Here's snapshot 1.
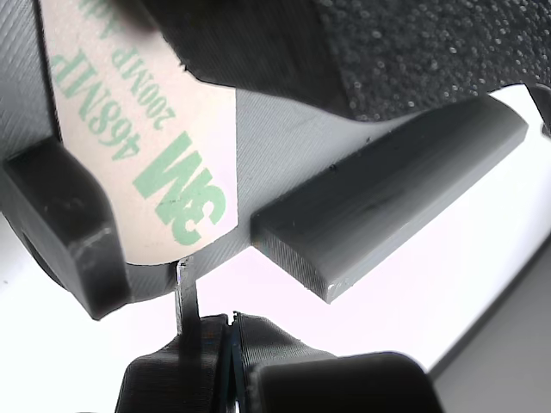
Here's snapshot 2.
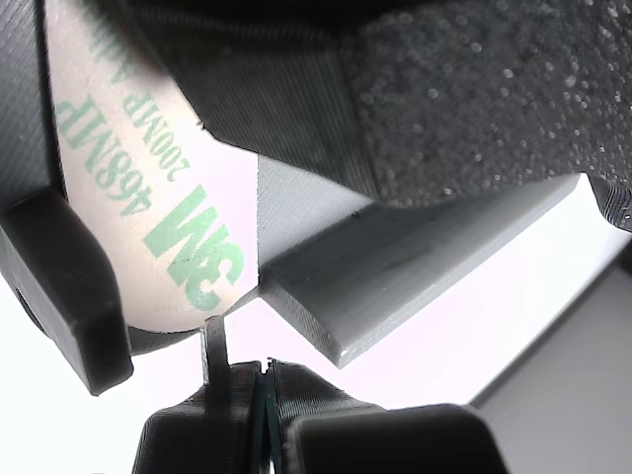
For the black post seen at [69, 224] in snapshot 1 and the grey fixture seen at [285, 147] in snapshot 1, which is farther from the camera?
The grey fixture
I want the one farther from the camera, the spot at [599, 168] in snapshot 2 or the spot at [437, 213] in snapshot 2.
The spot at [437, 213] in snapshot 2
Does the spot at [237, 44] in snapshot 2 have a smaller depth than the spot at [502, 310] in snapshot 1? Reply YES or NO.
YES
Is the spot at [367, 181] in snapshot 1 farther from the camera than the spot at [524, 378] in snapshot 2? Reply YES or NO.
NO
